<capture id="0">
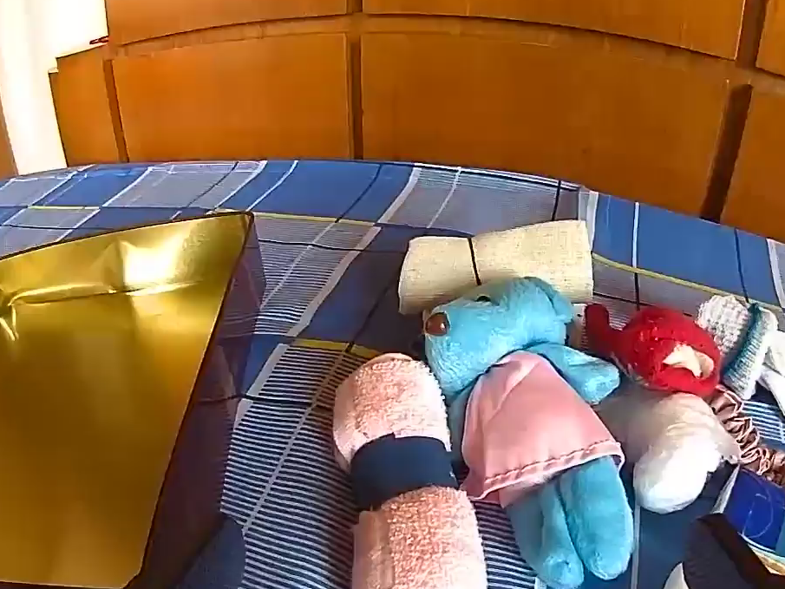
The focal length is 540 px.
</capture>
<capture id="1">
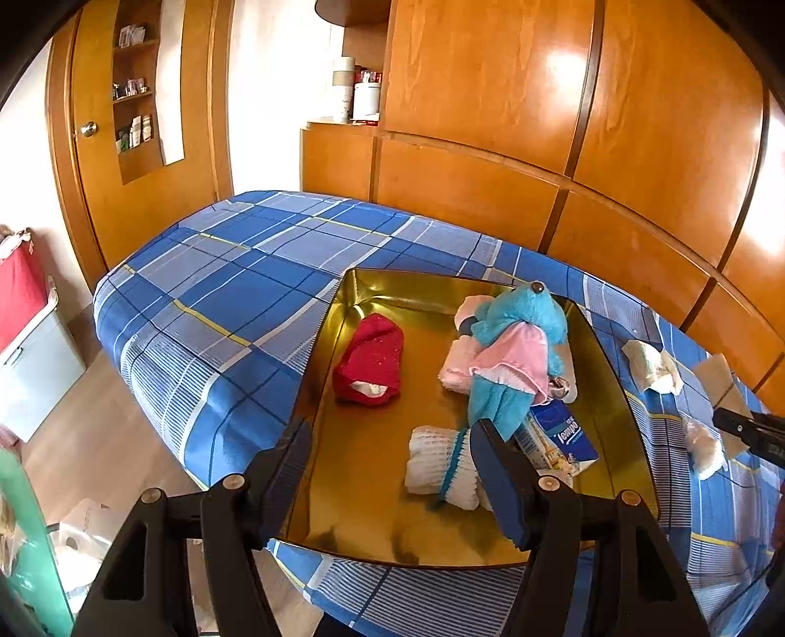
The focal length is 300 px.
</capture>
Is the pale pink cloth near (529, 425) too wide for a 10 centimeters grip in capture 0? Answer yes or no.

no

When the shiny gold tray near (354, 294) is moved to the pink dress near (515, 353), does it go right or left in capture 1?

right

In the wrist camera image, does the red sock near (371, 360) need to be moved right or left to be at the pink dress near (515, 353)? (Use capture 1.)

right

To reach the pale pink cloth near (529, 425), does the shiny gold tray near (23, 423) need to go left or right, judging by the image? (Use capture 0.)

right

